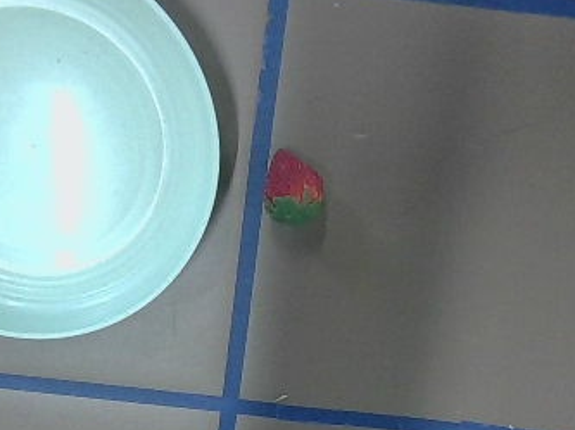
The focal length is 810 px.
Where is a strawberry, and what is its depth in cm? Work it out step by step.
Location: (292, 189)
Edge pixels: (294, 156), (294, 223)
Size in pixels = 223 − 156 = 67 px
Actual size ≈ 3.5 cm
Distance from the camera = focal length × actual size / size in pixels = 810 × 3.5 / 67 = 42.3 cm
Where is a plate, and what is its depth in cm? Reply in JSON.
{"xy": [19, 125], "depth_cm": 41.4}
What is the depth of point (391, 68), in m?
0.406
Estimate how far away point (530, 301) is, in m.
0.447
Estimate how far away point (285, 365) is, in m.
0.462
